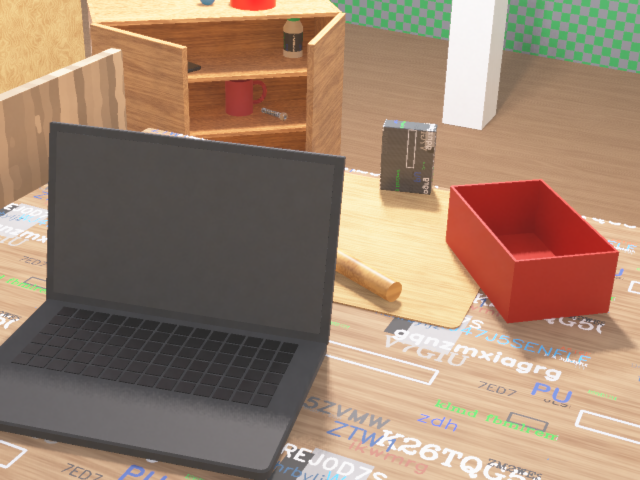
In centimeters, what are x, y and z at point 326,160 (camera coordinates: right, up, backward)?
(0.6, 7.9, -99.3)

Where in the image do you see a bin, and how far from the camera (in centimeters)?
(530,235), 128.4 centimeters

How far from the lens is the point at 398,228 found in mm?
1299

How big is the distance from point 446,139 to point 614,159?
56.3 centimetres

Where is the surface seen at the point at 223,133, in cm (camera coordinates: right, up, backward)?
(-22.2, 24.5, -231.3)

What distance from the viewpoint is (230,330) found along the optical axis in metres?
1.051

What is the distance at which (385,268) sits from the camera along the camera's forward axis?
1.202m

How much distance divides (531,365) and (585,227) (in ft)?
0.686

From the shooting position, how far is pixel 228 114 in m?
2.425

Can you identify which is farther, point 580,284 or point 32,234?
point 32,234

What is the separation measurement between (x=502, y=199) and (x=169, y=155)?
0.447 m

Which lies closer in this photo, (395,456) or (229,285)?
(395,456)

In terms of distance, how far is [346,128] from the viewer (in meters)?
3.533

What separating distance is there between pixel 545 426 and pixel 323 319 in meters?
0.245

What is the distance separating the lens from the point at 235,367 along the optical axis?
98.9 centimetres

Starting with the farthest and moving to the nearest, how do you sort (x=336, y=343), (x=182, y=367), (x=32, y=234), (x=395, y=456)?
(x=32, y=234)
(x=336, y=343)
(x=182, y=367)
(x=395, y=456)

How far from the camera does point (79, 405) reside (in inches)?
36.56

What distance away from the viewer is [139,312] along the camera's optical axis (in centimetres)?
107.6

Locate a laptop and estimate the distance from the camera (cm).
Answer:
(177, 298), 106.2 cm
